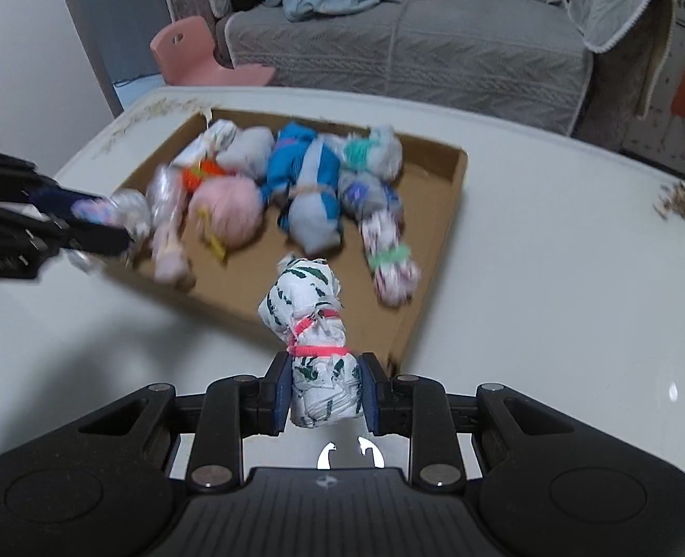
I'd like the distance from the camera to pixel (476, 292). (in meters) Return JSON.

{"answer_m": 0.255}

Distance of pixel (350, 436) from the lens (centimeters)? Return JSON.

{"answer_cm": 20.7}

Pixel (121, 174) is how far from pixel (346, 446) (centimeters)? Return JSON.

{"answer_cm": 36.3}

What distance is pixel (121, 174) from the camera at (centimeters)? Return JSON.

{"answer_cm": 36.4}

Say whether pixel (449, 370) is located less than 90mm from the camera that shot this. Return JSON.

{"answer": false}

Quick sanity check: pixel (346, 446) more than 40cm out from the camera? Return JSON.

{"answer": false}

